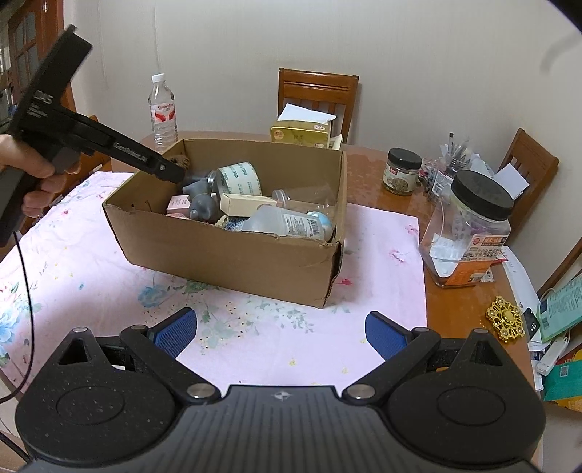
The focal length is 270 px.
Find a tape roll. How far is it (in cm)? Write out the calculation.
Position in the image: (239, 178)
Endpoints: (219, 178), (258, 178)
Size in the image = 258 - 219 = 39 px
True size ≈ 5.7 cm
Distance from the camera = focal length · true size / size in the image = 270 · 5.7 / 39 = 39.5 cm
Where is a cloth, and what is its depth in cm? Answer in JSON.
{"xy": [249, 339], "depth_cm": 28.3}
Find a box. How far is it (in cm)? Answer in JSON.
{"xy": [308, 133], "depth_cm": 55.6}
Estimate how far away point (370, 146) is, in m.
1.287
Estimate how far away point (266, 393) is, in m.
0.055
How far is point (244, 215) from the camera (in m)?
0.356
